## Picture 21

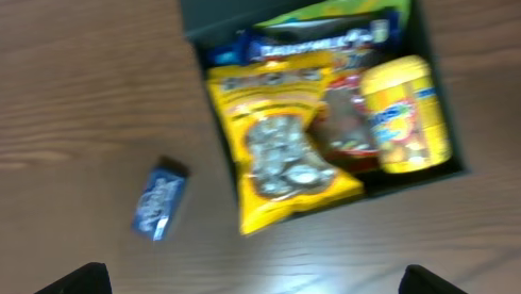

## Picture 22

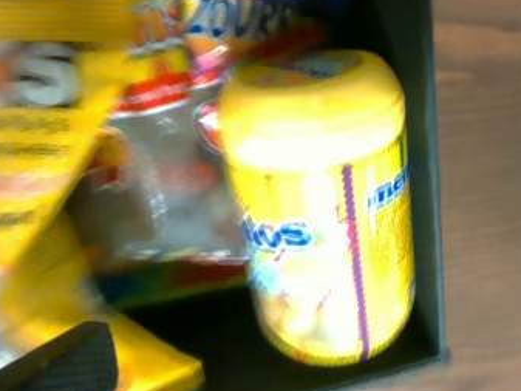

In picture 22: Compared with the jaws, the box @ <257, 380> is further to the left in the image.
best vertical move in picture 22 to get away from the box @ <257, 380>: up
